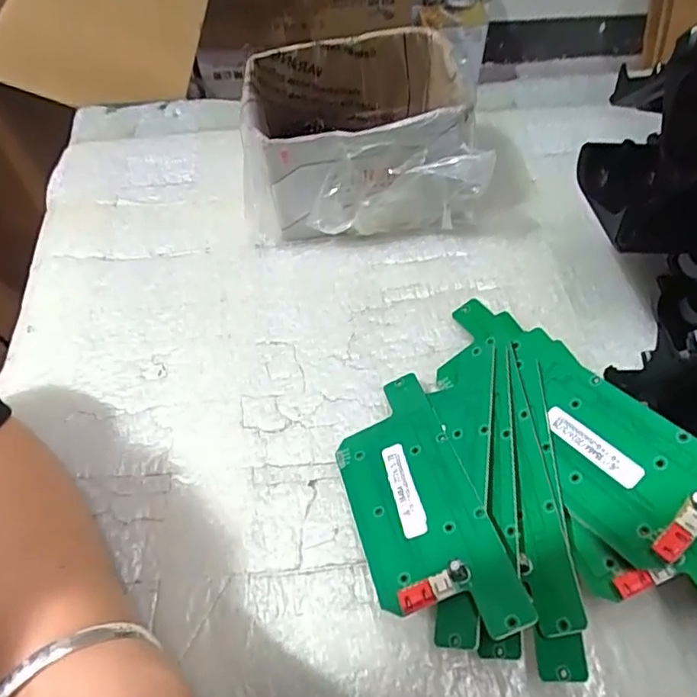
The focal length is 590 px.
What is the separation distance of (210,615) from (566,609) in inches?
5.87

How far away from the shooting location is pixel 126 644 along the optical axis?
18.7 cm

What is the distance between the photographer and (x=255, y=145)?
32.3 cm

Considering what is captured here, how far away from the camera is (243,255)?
367 millimetres

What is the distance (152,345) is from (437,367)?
0.162 metres

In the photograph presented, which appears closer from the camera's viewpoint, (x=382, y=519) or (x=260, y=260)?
(x=382, y=519)

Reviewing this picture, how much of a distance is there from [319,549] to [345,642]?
4.1cm

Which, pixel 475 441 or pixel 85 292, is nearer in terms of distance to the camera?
pixel 475 441

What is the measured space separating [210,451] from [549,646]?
0.176 meters

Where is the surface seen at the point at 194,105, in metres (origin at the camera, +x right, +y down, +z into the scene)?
(-0.119, -0.187, 0.453)

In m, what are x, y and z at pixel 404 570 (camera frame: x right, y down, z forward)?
(0.023, 0.091, 0.242)

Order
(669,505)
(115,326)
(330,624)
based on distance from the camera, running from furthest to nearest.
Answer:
1. (115,326)
2. (330,624)
3. (669,505)

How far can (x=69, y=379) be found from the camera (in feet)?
1.060

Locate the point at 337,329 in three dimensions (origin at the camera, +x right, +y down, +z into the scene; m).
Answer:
(-0.006, -0.011, 0.339)

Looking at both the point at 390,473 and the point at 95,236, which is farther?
the point at 95,236

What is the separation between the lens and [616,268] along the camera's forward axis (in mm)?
354

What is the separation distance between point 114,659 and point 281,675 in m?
0.089

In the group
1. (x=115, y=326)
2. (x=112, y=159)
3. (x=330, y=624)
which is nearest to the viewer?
(x=330, y=624)

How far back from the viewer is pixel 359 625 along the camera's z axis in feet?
0.837

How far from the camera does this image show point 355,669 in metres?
0.246

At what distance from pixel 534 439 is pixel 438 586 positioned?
0.082 metres

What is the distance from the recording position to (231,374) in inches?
12.73

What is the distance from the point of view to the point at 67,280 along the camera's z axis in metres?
0.363
